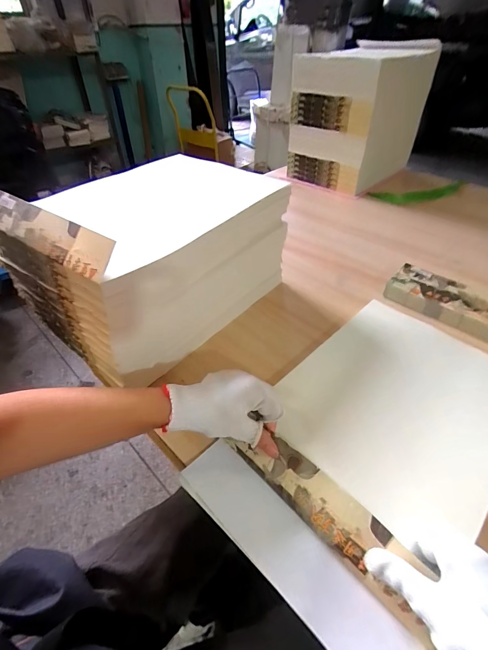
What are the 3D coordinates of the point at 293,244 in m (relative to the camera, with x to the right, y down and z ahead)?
(0.116, -0.190, 0.754)

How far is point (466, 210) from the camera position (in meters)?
0.905

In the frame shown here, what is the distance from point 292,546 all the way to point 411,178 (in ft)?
3.805

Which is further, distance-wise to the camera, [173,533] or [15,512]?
[15,512]

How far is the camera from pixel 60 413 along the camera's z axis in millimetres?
316

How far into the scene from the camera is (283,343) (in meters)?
0.526

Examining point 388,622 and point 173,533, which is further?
point 173,533

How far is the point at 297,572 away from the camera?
30.4 centimetres

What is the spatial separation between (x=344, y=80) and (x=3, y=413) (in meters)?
1.039

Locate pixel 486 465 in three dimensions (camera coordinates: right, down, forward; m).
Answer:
(0.276, 0.160, 0.364)

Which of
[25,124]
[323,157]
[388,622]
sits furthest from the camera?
[25,124]

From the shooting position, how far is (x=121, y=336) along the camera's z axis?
375 millimetres

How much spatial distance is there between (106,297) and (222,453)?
0.738 feet

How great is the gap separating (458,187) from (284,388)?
3.048ft

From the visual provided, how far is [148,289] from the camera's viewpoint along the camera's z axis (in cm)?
37.3

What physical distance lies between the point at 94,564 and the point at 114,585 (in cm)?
3.7

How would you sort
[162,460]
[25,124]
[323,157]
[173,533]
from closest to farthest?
[173,533], [323,157], [162,460], [25,124]

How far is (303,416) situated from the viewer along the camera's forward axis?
1.365 feet

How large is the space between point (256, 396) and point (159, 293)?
0.171m

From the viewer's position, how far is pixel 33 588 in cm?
38.2

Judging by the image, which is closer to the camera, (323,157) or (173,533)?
(173,533)

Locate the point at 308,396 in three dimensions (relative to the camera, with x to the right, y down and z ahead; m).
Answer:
(0.089, 0.098, 0.439)

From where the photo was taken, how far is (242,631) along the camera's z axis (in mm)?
420
